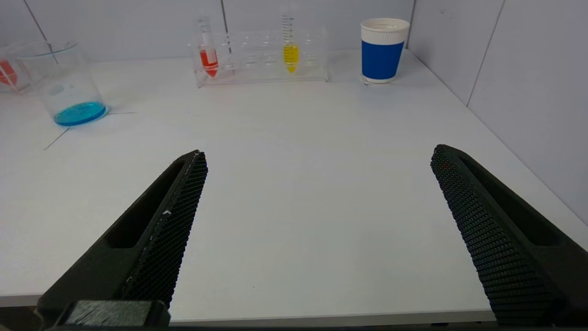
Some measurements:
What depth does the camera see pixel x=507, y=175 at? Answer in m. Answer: Pixel x=507, y=175 sits about 0.319 meters away.
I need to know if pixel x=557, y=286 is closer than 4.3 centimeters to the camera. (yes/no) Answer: No.
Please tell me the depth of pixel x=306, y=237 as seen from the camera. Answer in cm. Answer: 26.6 centimeters.
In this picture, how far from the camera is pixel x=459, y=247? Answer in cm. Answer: The depth is 25.1 centimeters.
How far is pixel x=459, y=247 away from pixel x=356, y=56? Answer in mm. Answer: Around 488 millimeters, point to point.
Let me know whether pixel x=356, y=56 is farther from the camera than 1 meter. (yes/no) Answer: No.
